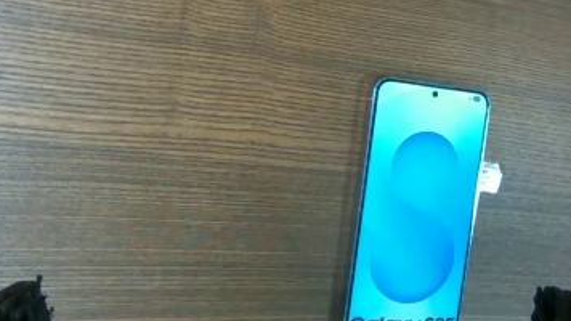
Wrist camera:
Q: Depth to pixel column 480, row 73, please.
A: approx. 29.2 centimetres
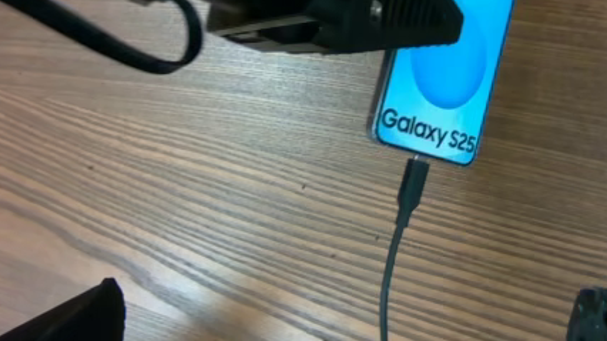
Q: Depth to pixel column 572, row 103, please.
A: approx. 26.5 centimetres
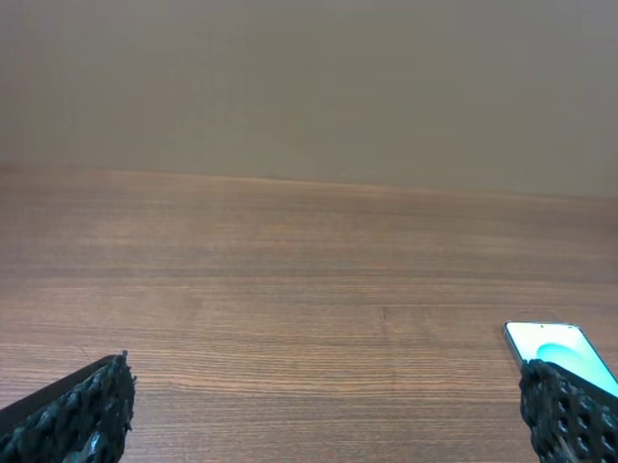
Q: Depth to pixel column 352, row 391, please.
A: approx. 30.4 centimetres
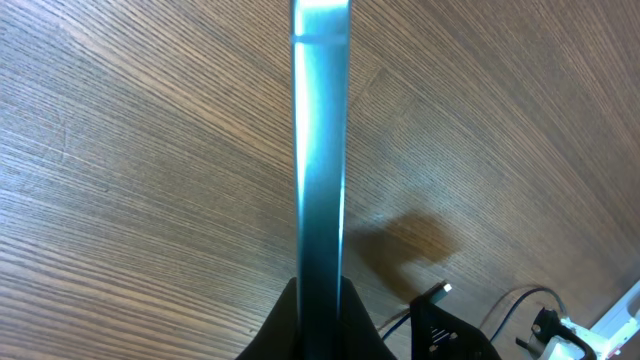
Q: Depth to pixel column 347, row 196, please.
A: approx. 26.1 centimetres
